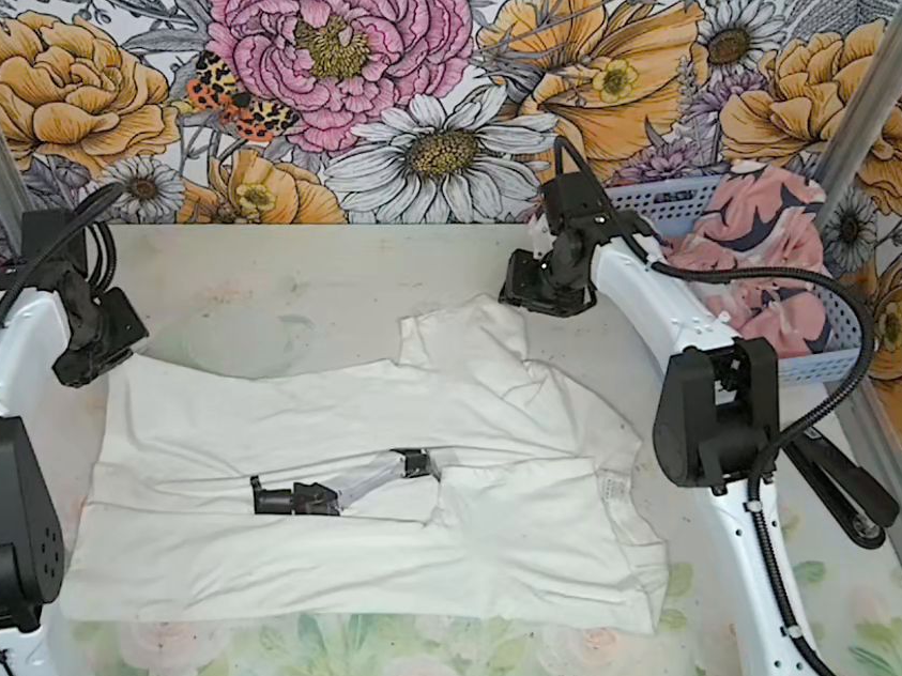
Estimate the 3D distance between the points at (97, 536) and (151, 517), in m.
0.061
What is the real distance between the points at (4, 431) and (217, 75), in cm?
68.9
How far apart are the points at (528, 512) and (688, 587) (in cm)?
18.8
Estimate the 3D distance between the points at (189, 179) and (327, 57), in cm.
29.4
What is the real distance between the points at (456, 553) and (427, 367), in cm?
25.4
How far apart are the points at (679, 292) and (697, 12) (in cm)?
43.8
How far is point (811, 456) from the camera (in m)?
0.968
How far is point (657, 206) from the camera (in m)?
1.216
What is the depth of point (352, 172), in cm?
119.5
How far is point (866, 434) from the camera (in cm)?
103.9
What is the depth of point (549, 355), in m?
1.096
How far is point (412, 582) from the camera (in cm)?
89.1
